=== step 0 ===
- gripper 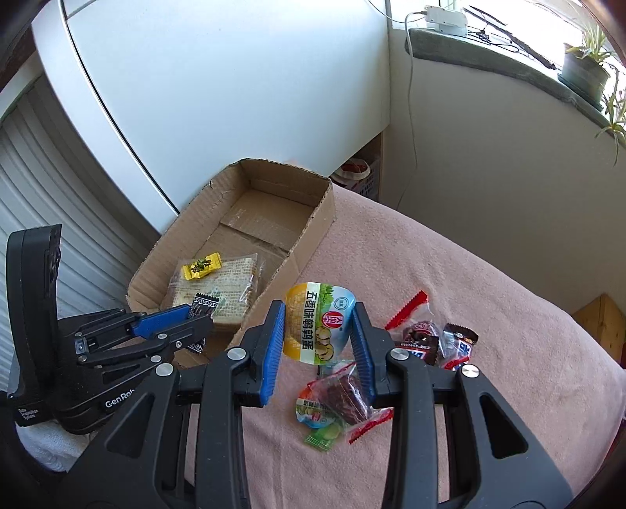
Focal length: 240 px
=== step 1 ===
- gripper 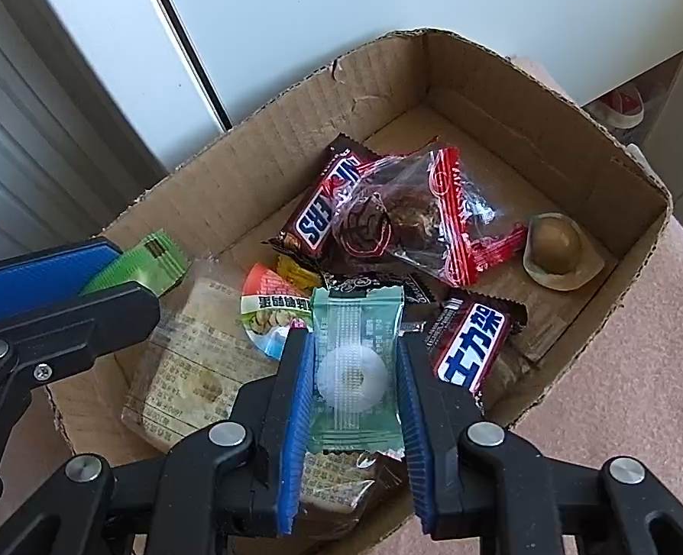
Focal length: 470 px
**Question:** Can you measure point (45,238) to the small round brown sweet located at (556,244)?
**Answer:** 43.9 cm

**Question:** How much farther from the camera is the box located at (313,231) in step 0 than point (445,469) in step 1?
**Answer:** 18.4 cm

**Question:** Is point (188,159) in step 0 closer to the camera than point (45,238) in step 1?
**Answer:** yes

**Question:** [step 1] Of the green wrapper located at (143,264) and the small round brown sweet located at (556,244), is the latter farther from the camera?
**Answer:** yes

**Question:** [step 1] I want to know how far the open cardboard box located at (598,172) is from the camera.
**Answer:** 19.6 cm

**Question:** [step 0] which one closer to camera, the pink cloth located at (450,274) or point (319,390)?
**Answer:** point (319,390)

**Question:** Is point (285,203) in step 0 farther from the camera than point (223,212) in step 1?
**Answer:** yes

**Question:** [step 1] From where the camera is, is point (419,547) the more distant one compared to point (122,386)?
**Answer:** no

